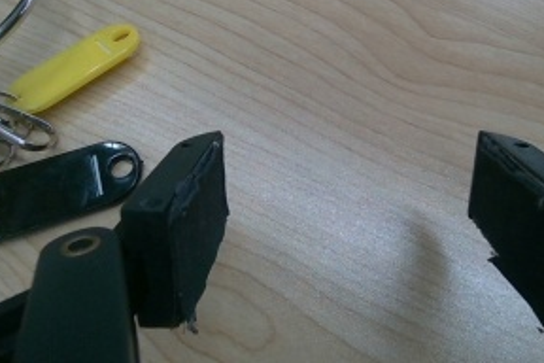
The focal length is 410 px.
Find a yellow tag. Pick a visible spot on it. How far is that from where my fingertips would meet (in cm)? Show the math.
Where the fingertips would meet: pixel (345, 159), depth ≈ 11.2 cm
Yellow tag: pixel (95, 55), depth ≈ 14.0 cm
Forward = object depth - fingertip depth = 14.0 - 11.2 = 2.8 cm
Right of the fingertips ≈ -8.3 cm
Down from the fingertips ≈ -3.4 cm
Distance = √(forward² + right² + down²) = √(2.8² + (-8.3)² + (-3.4)²) = 9.4 cm
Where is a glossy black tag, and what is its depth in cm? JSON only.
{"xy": [48, 191], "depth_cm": 11.8}
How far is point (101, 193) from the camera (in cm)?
12.0
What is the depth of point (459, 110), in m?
0.143
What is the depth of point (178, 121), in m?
0.136
